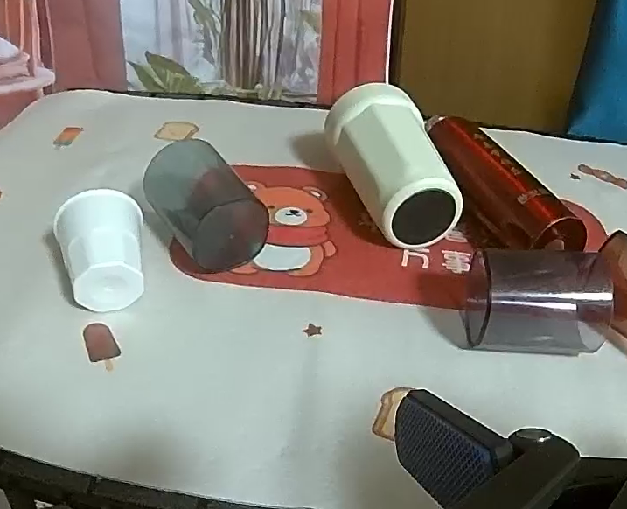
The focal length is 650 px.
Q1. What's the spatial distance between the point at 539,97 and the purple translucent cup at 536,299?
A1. The real-world distance between the point at 539,97 and the purple translucent cup at 536,299 is approximately 0.464 m.

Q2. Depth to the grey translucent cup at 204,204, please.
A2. Judging by eye, the grey translucent cup at 204,204 is 0.453 m from the camera.

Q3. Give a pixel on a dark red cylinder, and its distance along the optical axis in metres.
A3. 502,183, 0.522 m

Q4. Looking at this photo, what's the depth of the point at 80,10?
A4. The distance between the camera and the point at 80,10 comes out to 0.844 m.

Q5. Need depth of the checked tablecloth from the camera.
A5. I can't spot any checked tablecloth.

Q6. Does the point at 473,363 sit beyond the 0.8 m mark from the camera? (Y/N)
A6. N

